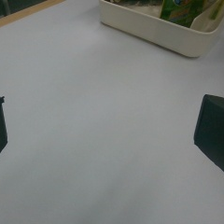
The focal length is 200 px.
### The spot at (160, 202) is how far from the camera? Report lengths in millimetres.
197 mm

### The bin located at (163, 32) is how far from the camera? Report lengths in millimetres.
352 mm

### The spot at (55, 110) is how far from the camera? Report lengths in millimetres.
256 mm

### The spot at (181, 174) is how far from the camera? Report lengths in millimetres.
220 mm

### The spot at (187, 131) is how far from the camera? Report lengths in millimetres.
259 mm

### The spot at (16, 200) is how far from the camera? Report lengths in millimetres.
178 mm

